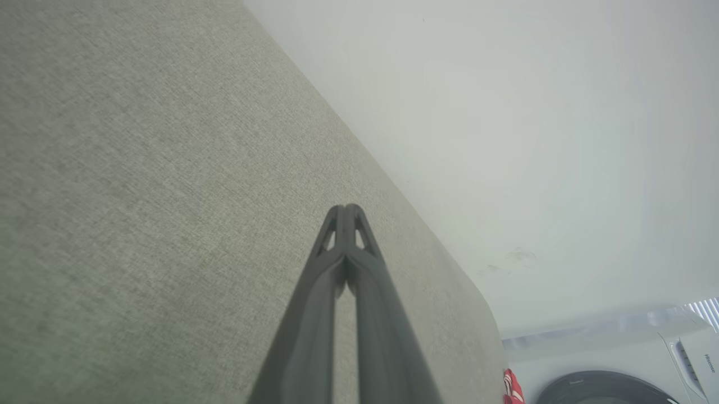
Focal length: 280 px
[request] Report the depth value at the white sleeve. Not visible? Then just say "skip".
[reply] skip
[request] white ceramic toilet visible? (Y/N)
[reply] N
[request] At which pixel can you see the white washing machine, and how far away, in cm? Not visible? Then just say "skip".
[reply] (617,365), 83.8 cm
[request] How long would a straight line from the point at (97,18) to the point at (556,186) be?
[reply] The point at (97,18) and the point at (556,186) are 84.9 cm apart.
